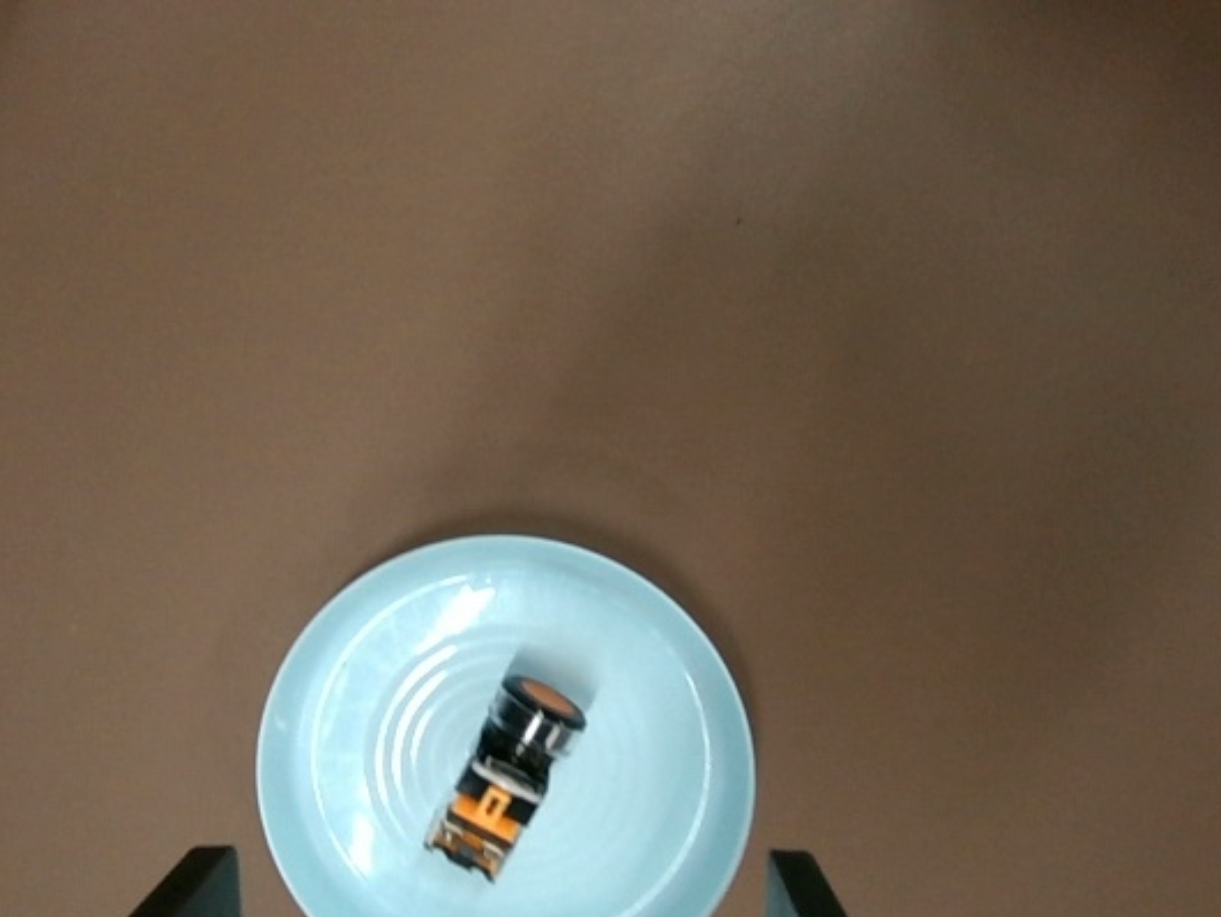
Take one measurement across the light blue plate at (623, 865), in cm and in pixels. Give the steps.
Physical span ~ 18.4 cm
Edge pixels: (259, 775), (752, 775)
Apparent span = 752 - 259 = 493 px
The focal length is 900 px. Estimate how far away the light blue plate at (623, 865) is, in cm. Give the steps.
Distance from the camera = focal length * physical span / apparent span = 900 * 18.4 / 493 = 33.6 cm
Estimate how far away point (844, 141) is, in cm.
31.7
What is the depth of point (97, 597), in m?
0.344
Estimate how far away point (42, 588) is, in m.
0.343
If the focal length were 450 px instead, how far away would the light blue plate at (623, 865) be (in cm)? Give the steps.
Distance from the camera = focal length * physical span / apparent span = 450 * 18.4 / 493 = 16.8 cm
